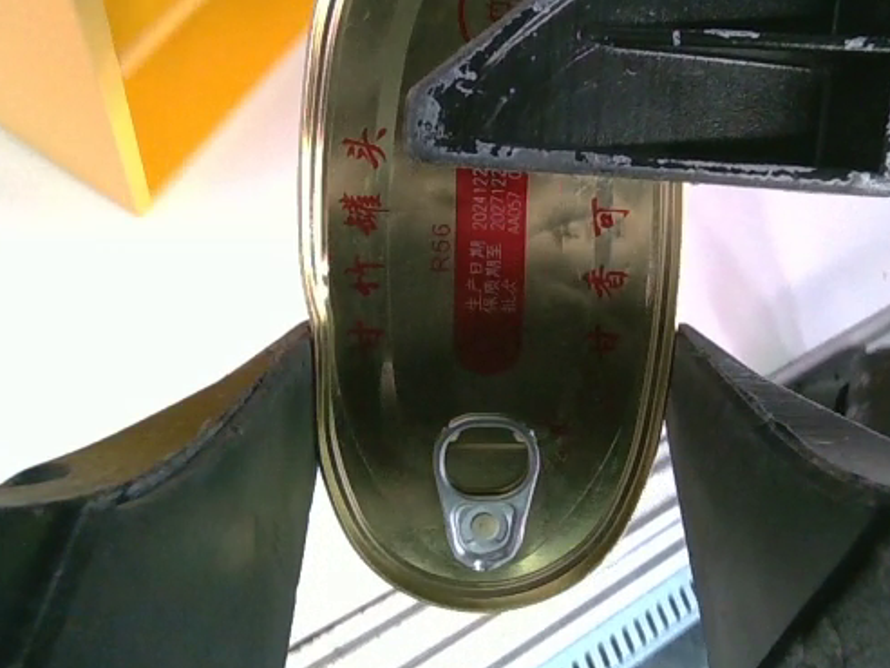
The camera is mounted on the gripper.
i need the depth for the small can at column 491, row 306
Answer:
Its depth is about 14.1 centimetres.
